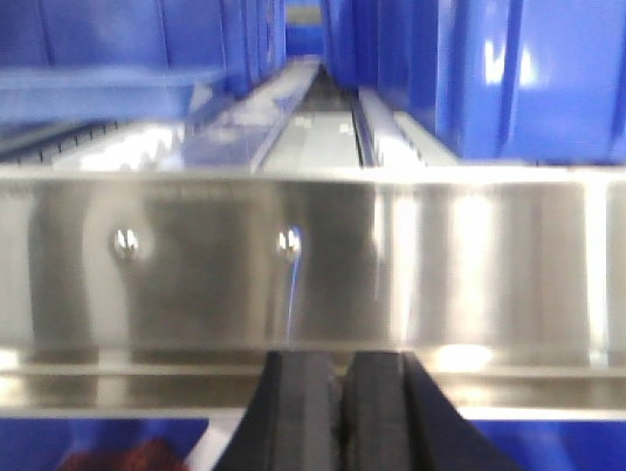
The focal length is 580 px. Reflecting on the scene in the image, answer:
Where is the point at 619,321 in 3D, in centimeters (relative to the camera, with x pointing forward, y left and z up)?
(22.5, -12.1, -3.4)

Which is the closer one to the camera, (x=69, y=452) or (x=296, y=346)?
(x=296, y=346)

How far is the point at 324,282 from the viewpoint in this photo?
22.2cm

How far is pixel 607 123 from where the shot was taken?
1.084 ft

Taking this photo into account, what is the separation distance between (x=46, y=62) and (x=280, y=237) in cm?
57.5

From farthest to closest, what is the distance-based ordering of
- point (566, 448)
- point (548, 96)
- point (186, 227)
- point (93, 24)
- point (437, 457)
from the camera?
point (566, 448)
point (93, 24)
point (548, 96)
point (186, 227)
point (437, 457)

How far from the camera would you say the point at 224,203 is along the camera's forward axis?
0.21 meters

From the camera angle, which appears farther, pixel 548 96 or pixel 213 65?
pixel 213 65

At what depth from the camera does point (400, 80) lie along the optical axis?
49.8cm

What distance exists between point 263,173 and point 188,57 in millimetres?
508

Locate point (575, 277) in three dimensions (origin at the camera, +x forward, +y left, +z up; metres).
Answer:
(0.219, -0.101, -0.016)

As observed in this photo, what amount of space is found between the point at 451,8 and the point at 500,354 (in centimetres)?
20.4

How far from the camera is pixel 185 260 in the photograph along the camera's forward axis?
0.719 ft

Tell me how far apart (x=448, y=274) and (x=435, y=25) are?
188mm

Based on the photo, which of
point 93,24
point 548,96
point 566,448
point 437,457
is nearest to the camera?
point 437,457

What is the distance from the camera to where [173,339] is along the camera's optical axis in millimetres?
230

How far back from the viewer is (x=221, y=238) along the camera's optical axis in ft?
0.71

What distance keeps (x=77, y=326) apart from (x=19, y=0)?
561mm

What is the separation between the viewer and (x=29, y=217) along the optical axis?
216 millimetres

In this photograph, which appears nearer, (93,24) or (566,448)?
(93,24)

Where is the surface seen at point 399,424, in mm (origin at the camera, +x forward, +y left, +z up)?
(90, -14, -30)

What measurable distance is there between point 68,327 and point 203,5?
0.50m

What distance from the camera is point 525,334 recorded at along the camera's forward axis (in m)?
0.23
